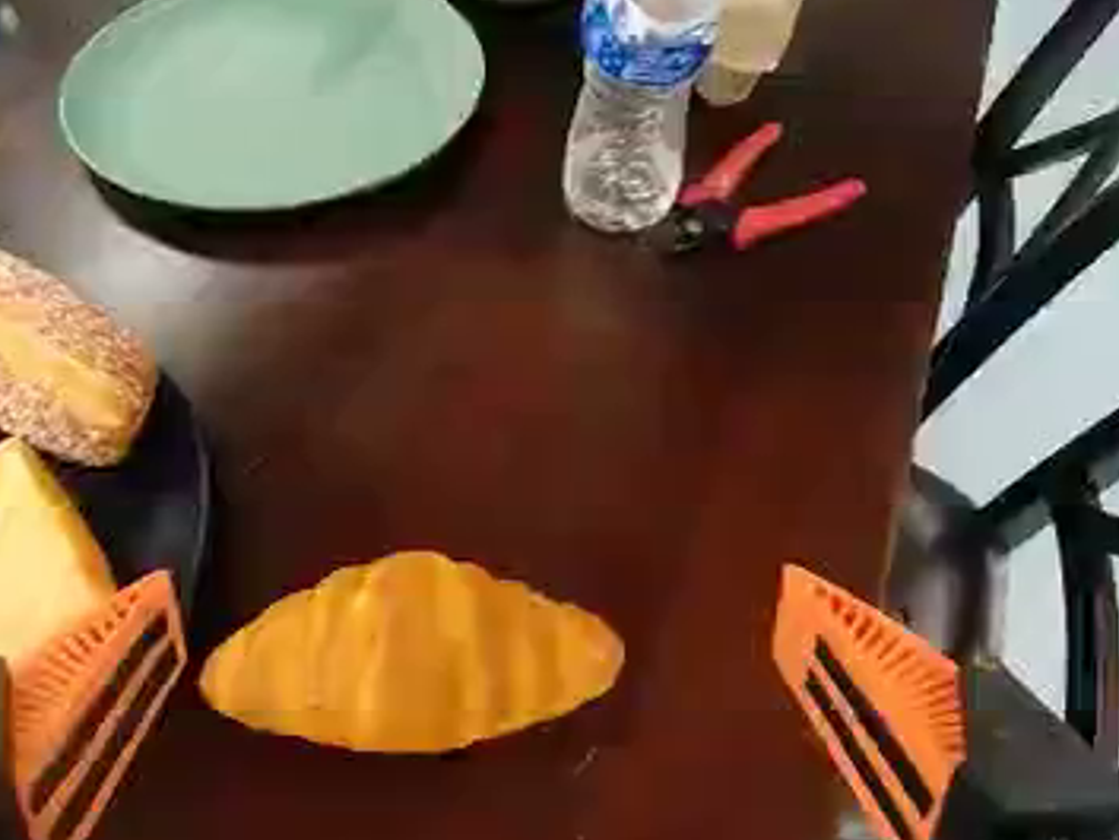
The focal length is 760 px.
Is an empty green plate visible? Yep
What's the minimum gripper opening that fits around the golden croissant seen at column 413, row 654? Give it in cm. 6.4
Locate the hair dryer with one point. Can't see any hair dryer
